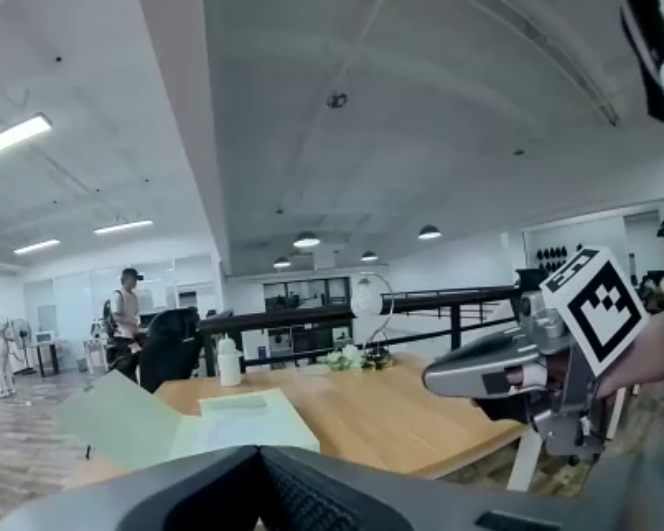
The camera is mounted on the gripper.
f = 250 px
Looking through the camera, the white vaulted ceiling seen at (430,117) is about 3.7 m away.
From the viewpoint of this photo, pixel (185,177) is 4.4 m away.
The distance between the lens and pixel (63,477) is 0.6 m.
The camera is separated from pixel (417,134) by 4.1 m.
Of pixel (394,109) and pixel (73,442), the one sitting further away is pixel (394,109).
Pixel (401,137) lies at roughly 4.2 m from the camera.
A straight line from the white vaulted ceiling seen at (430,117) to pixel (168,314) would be 4.3 m long.
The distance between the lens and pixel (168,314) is 1.0 m.
